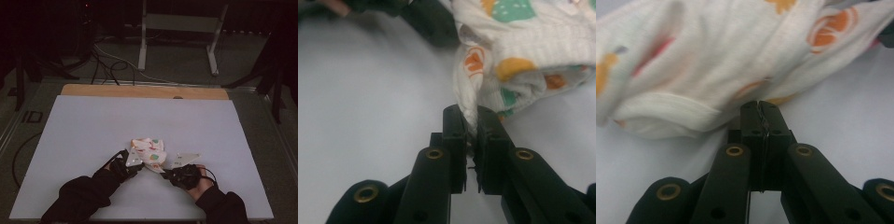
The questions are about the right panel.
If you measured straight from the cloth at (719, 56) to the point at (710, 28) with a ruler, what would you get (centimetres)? 1.1cm.
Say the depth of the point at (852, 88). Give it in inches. 5.1in.
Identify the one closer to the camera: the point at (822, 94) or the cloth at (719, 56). The cloth at (719, 56).
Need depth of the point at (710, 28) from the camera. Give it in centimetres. 8.1cm.
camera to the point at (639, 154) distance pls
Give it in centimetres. 11.8cm.
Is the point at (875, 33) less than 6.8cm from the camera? No.
